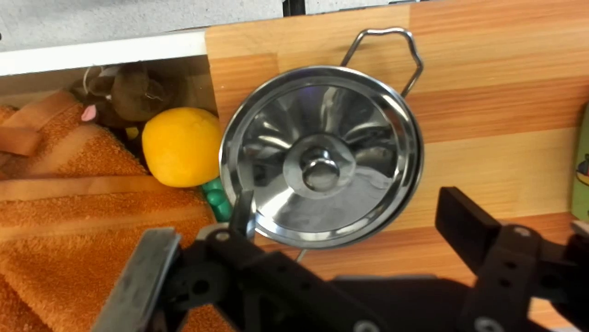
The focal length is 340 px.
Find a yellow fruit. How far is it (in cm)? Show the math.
Location: (182, 135)
Endpoints: (182, 107), (182, 186)
Size in the image = 186 - 107 = 79 px
Actual size ≈ 5.8 cm
Distance = focal length × actual size / size in the image = 340 × 5.8 / 79 = 25.0 cm
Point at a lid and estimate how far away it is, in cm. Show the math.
Location: (322, 146)
Endpoints: (219, 157), (422, 157)
Size in the image = 422 - 219 = 203 px
Actual size ≈ 10.0 cm
Distance = focal length × actual size / size in the image = 340 × 10.0 / 203 = 16.7 cm
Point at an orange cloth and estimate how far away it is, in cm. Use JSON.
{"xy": [70, 235], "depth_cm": 22.1}
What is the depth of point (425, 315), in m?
0.086
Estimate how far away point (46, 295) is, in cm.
21.2
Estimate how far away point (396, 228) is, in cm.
23.2
